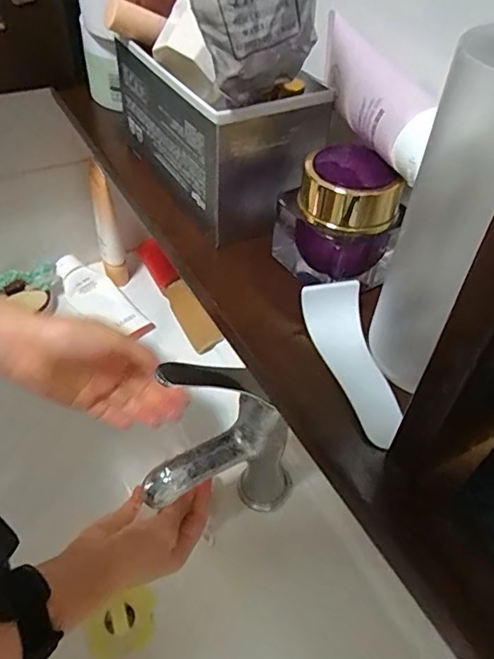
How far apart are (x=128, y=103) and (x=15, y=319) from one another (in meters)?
0.175

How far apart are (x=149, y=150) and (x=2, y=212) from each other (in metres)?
0.429

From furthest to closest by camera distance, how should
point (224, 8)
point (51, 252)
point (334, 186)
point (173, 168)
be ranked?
point (51, 252) → point (173, 168) → point (334, 186) → point (224, 8)

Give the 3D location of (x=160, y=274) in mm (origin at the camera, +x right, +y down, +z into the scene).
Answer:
(-114, -72, 692)

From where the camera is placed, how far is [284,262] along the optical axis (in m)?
0.320

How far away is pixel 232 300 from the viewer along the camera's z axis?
295 millimetres

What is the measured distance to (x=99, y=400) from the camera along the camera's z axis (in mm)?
449

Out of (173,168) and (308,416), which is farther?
(173,168)

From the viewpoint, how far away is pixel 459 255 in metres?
0.278

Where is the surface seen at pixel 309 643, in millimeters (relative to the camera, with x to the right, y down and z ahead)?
(54, 270, 451)

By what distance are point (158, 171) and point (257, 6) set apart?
0.533ft

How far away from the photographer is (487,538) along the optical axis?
0.190 metres

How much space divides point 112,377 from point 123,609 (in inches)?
11.66

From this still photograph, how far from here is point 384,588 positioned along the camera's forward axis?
0.437 metres

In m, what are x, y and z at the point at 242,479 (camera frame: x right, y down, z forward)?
(-0.005, 0.150, 0.526)

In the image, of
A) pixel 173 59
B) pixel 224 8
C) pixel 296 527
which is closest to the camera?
pixel 224 8

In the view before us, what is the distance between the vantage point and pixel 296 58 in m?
0.251

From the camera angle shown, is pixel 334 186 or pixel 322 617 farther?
pixel 322 617

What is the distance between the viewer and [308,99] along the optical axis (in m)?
0.289

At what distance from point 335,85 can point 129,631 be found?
1.814 feet

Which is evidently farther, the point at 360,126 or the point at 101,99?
the point at 101,99

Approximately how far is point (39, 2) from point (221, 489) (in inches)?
17.92

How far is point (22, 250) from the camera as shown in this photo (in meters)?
0.728
